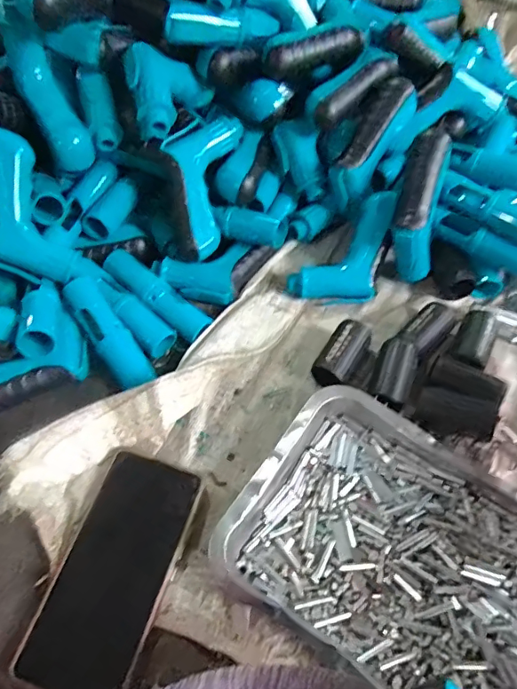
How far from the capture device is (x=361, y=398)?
0.410 metres

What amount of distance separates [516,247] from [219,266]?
0.953 feet

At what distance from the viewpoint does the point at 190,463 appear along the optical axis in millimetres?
407

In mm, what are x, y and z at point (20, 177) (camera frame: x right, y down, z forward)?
(-206, -145, 431)

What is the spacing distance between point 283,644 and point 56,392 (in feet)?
0.880

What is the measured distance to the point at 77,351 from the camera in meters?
0.434

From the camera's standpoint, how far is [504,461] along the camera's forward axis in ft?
1.401

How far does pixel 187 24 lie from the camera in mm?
447

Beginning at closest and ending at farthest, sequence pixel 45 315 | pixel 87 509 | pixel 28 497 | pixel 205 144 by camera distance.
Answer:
pixel 28 497, pixel 87 509, pixel 45 315, pixel 205 144

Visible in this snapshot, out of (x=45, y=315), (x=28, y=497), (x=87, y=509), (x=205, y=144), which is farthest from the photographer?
(x=205, y=144)

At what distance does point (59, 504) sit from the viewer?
374 mm

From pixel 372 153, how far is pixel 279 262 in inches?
5.57

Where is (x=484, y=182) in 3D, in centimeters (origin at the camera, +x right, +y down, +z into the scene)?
(24.6, -17.7, 54.3)

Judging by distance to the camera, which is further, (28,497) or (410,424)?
(410,424)

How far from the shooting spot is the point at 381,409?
410 mm

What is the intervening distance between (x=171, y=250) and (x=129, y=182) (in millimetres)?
86

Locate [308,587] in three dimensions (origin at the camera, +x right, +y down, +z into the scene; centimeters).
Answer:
(3.5, 17.1, 35.4)

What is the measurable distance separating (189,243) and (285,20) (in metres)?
0.261

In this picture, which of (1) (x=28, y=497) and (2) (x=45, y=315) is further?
(2) (x=45, y=315)

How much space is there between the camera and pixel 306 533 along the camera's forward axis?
14.68 inches

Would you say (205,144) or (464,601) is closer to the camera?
(464,601)

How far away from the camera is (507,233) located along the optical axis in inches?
19.06

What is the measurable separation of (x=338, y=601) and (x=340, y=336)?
212mm
